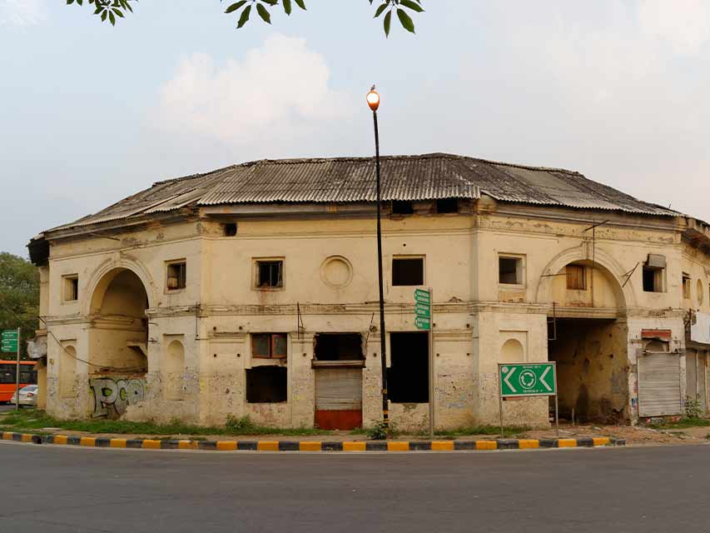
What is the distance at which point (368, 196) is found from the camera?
76.5 feet

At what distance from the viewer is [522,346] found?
23269 mm

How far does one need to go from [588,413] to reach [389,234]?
28.0ft

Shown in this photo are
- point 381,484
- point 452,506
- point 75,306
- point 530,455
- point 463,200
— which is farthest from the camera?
point 75,306

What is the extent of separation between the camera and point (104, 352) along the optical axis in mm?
27328

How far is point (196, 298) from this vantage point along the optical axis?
77.7 feet

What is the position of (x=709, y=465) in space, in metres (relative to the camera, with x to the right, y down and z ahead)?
(6.20, 3.47, 14.74)

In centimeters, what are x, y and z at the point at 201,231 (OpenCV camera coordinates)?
(-428, -96, 2372)

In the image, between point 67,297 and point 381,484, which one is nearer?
point 381,484

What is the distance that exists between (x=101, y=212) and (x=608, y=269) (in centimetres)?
1691

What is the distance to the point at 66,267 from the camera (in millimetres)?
27768

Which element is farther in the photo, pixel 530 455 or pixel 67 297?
pixel 67 297

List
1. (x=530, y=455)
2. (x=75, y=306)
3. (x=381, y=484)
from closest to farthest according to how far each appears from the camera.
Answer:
(x=381, y=484) → (x=530, y=455) → (x=75, y=306)

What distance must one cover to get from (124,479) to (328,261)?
11200mm

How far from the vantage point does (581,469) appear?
14.3 metres

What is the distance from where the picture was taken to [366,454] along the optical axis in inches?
717

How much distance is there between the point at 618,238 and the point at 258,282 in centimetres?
1053

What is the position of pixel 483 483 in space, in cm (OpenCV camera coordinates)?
(188, 319, 1243)

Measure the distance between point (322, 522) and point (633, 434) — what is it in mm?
14650

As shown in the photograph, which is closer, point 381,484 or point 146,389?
point 381,484

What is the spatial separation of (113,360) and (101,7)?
21.1 m

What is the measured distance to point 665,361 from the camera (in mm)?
25269

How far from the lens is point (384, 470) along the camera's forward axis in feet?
47.0
